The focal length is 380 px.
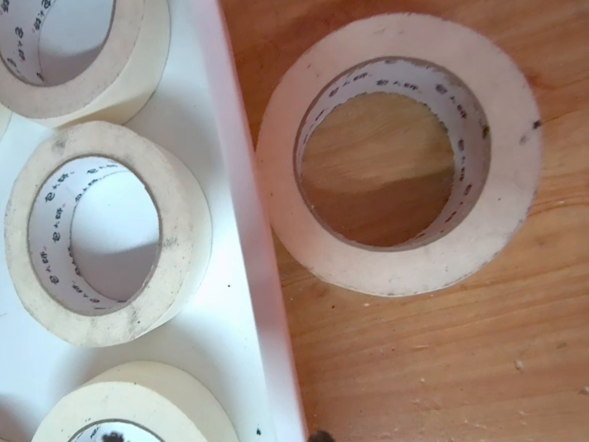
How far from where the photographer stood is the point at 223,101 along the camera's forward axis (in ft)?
0.410

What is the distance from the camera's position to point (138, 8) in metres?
0.184

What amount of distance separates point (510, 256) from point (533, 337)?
0.123 feet

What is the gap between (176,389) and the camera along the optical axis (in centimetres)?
18.4

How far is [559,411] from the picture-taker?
203 mm

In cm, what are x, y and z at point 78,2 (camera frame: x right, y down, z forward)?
(-13.7, -12.9, 22.1)

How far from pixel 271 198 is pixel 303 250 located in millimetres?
27

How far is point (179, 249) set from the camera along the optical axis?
7.02 inches

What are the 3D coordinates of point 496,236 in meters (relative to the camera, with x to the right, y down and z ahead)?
(0.080, 0.007, 0.175)

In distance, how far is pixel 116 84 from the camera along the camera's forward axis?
18.6cm

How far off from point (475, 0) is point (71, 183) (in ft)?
0.769

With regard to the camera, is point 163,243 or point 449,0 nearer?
point 163,243

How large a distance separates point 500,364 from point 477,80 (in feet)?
0.413

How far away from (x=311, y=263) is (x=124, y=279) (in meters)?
0.120

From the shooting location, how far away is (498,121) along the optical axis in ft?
0.586

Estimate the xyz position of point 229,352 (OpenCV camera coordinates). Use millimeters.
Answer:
(-38, 71, 209)

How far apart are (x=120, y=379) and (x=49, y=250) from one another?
3.26 inches

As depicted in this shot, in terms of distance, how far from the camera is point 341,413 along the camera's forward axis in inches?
8.14

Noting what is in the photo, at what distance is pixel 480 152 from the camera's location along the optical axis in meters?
0.185
